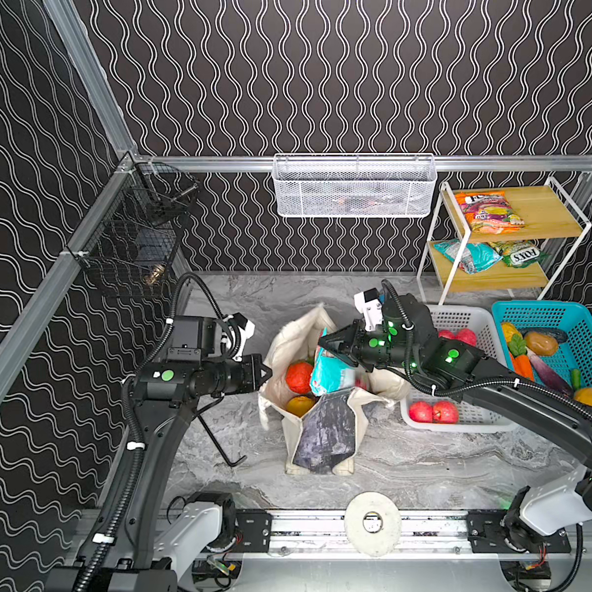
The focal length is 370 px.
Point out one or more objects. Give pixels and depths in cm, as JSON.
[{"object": "red apple", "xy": [421, 411], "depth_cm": 87.3}, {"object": "yellow corn cob", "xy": [510, 329], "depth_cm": 102.4}, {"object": "green candy bag", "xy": [520, 253], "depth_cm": 102.2}, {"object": "black hex key", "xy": [231, 464], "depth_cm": 85.0}, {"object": "red apple", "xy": [444, 412], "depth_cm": 86.4}, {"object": "brown kiwi potato", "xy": [546, 347], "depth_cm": 100.3}]
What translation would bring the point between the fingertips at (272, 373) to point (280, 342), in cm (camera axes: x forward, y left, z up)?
2.9, -1.3, 6.1
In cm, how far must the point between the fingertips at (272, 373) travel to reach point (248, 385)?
10.6
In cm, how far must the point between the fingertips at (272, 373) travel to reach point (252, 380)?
10.9
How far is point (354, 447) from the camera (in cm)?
76.5
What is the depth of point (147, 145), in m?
0.931
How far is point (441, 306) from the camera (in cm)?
101.5
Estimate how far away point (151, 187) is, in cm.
100.6
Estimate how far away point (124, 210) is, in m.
0.945
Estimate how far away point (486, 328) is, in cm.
98.4
